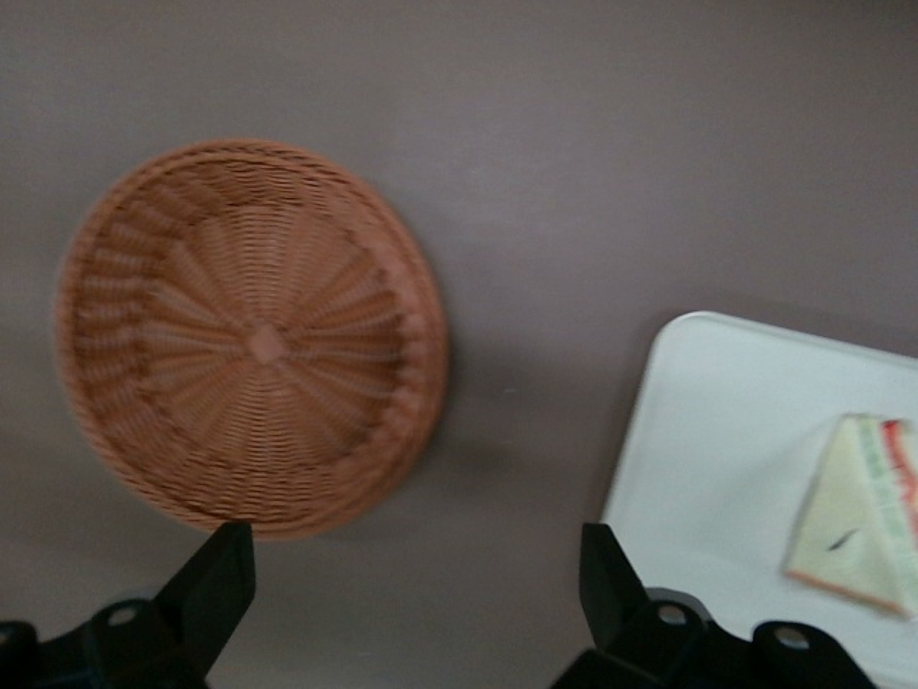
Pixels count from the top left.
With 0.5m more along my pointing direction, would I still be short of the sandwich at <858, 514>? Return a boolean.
false
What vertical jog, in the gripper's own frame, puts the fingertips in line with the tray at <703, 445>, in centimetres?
down by 6.9cm
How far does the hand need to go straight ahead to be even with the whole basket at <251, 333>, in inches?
11.4in
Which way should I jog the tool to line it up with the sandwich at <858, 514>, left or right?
right
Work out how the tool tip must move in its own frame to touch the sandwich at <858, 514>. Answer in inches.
right by 12.8in; down by 4.7in; forward by 10.0in
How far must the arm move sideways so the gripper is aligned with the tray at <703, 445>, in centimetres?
right by 20.6cm
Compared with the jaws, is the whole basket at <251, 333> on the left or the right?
left
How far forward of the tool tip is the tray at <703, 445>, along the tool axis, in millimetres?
271mm
